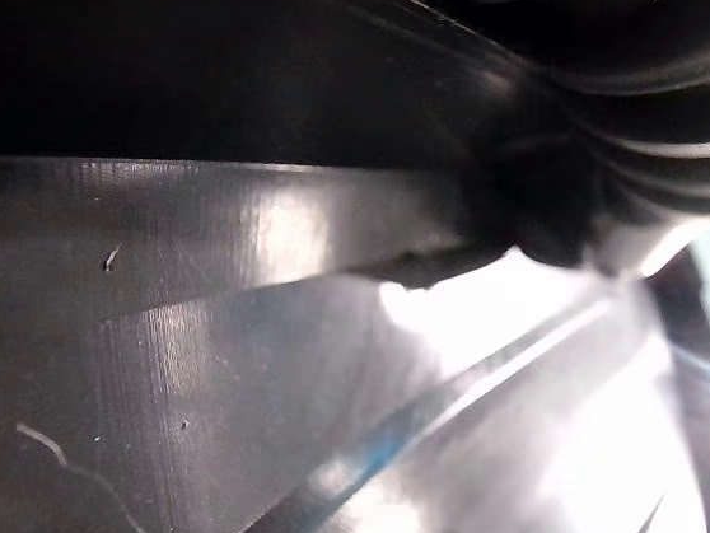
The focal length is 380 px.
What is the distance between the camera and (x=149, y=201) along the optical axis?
6.2cm

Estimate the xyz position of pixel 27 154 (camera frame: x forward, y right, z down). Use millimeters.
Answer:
(52, -42, -14)

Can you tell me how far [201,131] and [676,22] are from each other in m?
0.067

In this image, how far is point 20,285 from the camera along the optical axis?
5.1 cm

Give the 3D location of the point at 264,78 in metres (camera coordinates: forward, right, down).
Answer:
(0.065, -0.014, -0.030)

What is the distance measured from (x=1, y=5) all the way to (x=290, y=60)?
0.035 m

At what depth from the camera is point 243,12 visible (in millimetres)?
58

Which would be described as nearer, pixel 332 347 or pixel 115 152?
pixel 115 152

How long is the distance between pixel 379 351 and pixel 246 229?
1.74 inches

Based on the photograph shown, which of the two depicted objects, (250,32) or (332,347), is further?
(332,347)

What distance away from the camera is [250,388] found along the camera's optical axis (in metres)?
0.075

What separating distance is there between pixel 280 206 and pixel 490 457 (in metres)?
0.094

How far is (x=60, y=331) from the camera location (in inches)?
2.12

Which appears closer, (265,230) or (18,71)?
(18,71)

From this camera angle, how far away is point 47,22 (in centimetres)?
5.0

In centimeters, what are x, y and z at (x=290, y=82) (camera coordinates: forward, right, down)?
(6.7, -1.1, -3.1)

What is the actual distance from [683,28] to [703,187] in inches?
1.28

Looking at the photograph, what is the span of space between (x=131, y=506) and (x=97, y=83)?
6.0 centimetres

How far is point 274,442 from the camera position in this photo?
77 millimetres

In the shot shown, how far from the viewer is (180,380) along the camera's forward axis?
0.065m

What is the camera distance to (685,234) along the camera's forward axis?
83 millimetres
